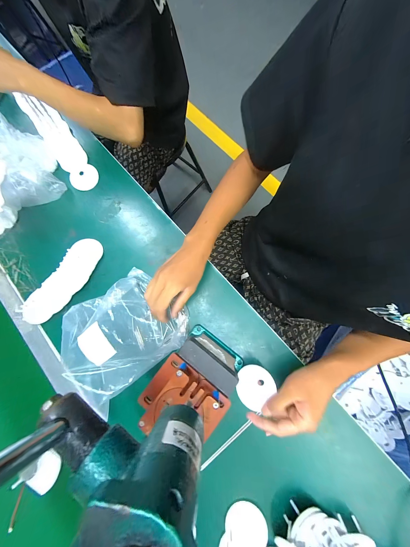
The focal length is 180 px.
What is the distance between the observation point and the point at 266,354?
1.126ft

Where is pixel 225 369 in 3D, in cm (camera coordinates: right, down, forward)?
(3.3, 15.2, 29.3)

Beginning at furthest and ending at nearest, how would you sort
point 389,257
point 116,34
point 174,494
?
point 116,34 → point 389,257 → point 174,494

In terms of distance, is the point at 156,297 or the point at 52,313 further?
the point at 52,313

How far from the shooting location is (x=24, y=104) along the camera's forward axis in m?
0.449

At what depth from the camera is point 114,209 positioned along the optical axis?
41.3 cm

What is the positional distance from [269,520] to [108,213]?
61.7 cm

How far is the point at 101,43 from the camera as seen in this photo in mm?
322

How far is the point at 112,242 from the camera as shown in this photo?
1.311 ft

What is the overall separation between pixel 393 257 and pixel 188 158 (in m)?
1.018

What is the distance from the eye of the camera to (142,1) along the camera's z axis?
357mm

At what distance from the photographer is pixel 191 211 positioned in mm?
1241

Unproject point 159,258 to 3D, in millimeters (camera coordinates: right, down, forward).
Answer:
(-95, -32, 388)

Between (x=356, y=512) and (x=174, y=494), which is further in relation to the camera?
(x=356, y=512)

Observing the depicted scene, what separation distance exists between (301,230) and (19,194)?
20.57 inches

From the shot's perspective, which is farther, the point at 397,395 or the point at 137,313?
the point at 397,395

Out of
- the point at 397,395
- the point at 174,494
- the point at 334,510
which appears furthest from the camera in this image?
the point at 397,395

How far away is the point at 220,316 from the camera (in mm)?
362

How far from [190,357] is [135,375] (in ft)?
0.333

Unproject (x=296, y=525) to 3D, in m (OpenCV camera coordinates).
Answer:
(0.134, 0.366, 0.269)

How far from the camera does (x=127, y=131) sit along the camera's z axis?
413mm

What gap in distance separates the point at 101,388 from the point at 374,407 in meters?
0.902

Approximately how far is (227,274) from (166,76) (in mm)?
536
